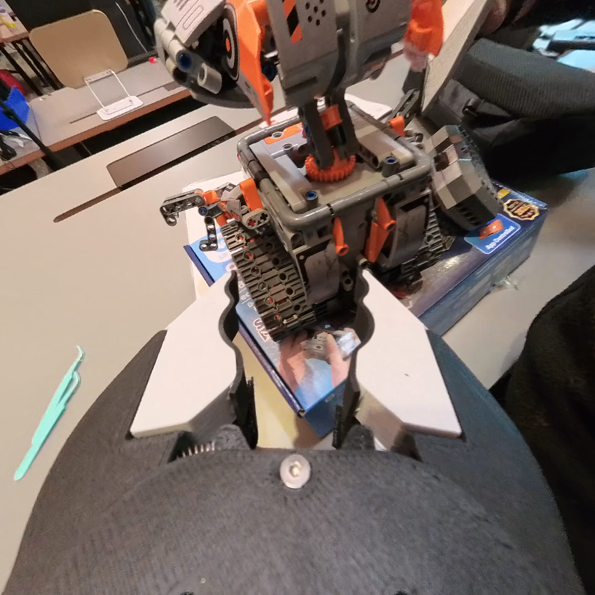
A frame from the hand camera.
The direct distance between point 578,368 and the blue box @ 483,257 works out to 11.3 centimeters.
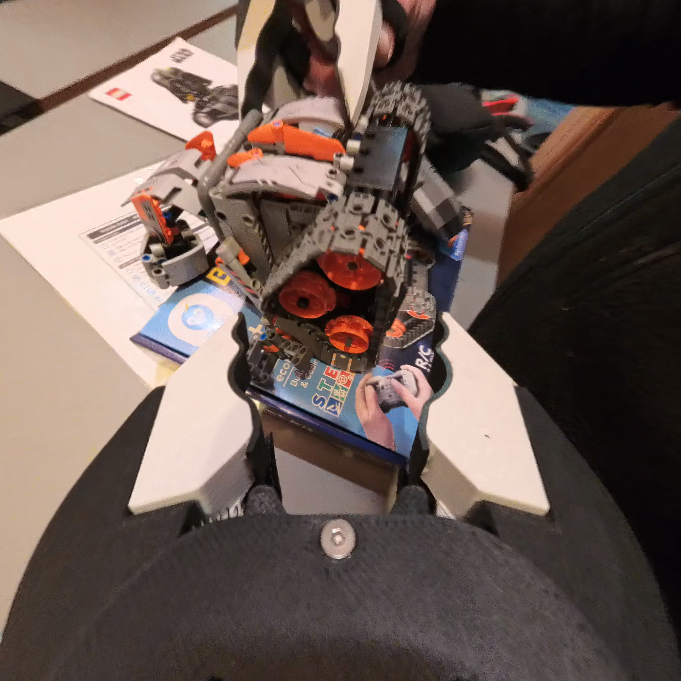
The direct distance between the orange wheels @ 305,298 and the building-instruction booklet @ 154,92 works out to 44.0 centimeters.
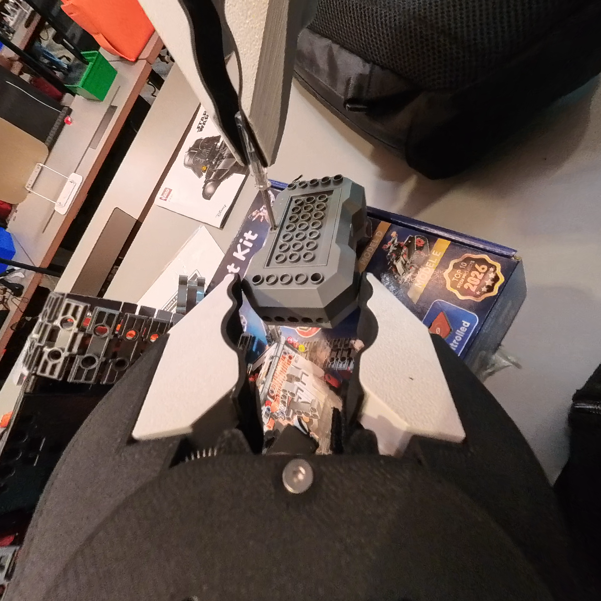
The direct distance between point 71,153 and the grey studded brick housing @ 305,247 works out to 204.9 centimeters.
